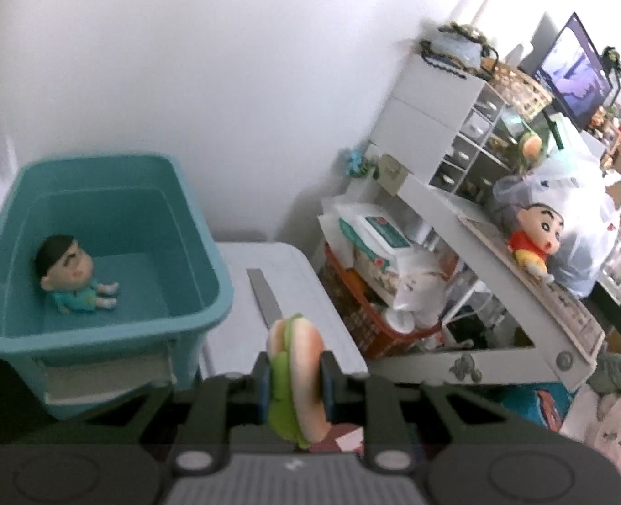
<question>Tell me the distance from the camera to the white shelf board at pixel (x=457, y=228).</question>
<answer>Approximately 41.4 cm</answer>
<question>What depth would a depth sensor at the camera report for the teal outfit at pixel (x=79, y=300)?</question>
<answer>Approximately 31.3 cm</answer>
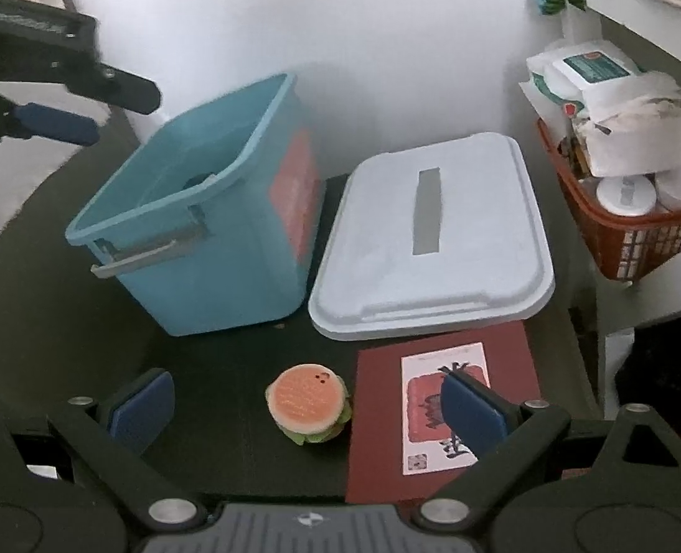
<question>Tell me the distance from the camera to the white lid at pixel (x=432, y=234).</question>
<answer>Approximately 39.7 cm</answer>
<question>What depth would a depth sensor at the camera report for the dark tabletop at pixel (x=217, y=436)?</question>
<answer>Approximately 33.7 cm</answer>
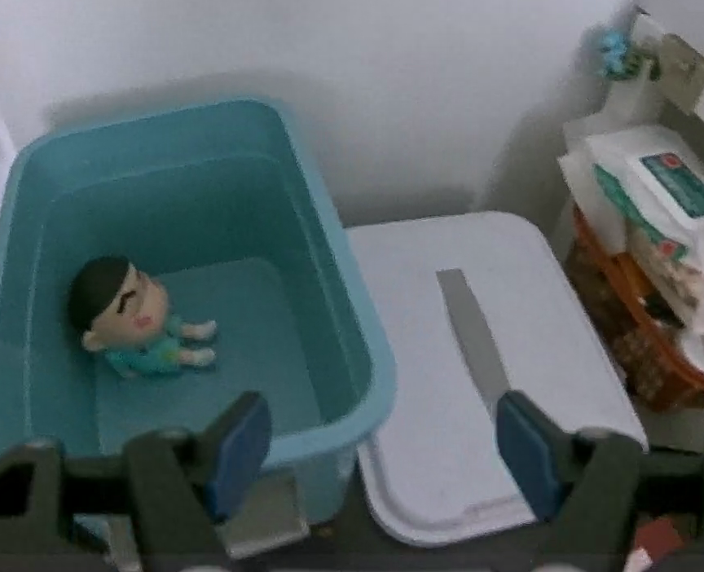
<question>Tell me the distance from the camera to the teal outfit at pixel (x=142, y=359).</question>
<answer>Approximately 40.5 cm</answer>
<question>What depth would a depth sensor at the camera report for pixel (x=283, y=77)?</question>
<answer>Approximately 46.8 cm</answer>
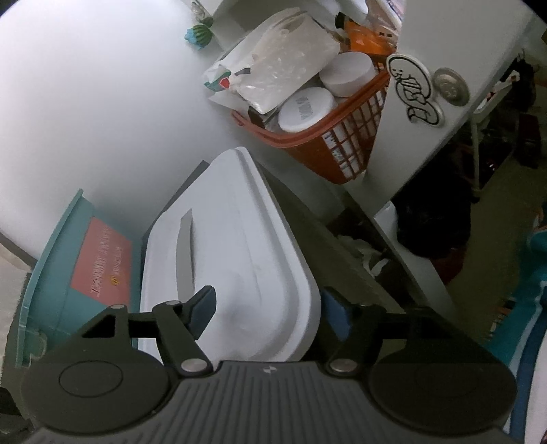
<question>Tell me the distance from the camera to pixel (x=68, y=189).</question>
<answer>Approximately 38.5 cm</answer>
<question>What depth would a depth sensor at the camera report for pixel (x=369, y=154)?</question>
<answer>Approximately 22.8 cm</answer>
